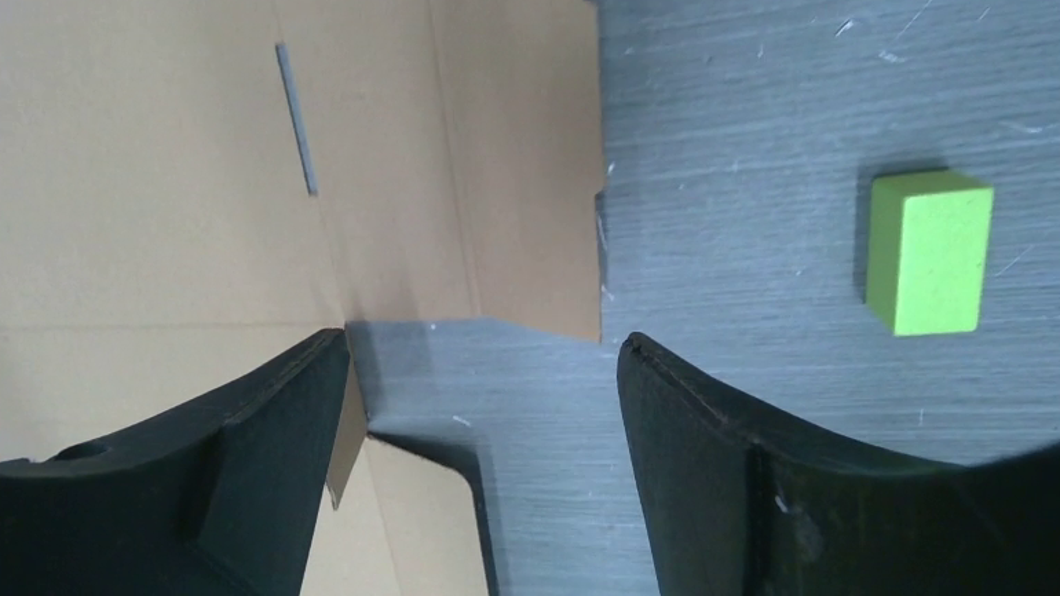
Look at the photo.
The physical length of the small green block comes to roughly two inches.
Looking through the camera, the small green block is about seven inches away.
